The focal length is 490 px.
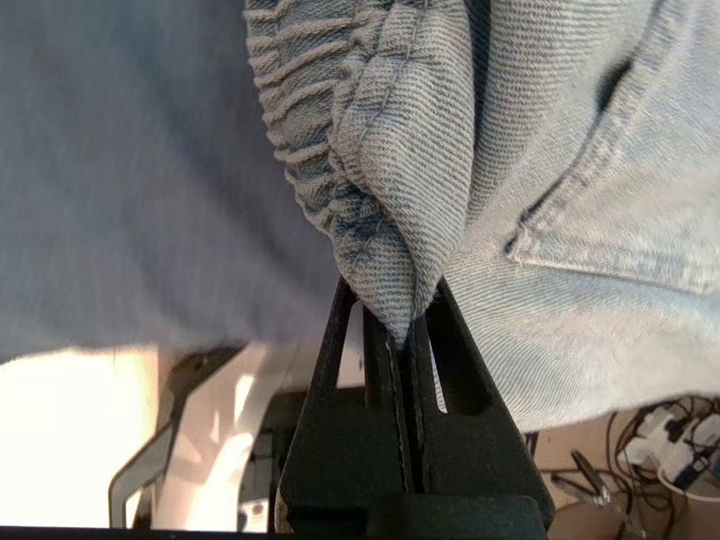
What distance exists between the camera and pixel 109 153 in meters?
0.14

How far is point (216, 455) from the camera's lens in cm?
60.1

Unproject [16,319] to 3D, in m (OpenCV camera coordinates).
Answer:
(-0.118, 0.017, 0.163)

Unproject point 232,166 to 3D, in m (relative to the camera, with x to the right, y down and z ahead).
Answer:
(-0.040, -0.032, 0.153)

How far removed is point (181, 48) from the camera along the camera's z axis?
5.31 inches

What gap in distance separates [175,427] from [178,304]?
0.45 m

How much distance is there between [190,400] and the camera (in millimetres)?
562

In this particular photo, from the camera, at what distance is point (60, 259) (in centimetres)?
15.1

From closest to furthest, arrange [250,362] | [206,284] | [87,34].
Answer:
[87,34], [206,284], [250,362]

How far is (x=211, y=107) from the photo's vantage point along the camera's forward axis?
0.14m

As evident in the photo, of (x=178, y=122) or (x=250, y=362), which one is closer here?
(x=178, y=122)

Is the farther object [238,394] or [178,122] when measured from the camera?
[238,394]

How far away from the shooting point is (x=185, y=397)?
22.09 inches

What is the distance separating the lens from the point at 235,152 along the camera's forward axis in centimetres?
15.2

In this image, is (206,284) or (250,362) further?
(250,362)

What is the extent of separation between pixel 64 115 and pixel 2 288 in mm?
63

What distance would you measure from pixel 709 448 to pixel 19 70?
5.423 feet

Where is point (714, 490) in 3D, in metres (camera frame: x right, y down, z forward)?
(0.937, 0.585, 1.298)

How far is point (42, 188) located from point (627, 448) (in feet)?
4.42

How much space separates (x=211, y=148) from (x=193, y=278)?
0.05 m

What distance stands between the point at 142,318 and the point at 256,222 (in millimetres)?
57

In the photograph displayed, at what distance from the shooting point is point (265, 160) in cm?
15.6

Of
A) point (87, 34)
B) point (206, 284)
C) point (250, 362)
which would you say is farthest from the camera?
point (250, 362)
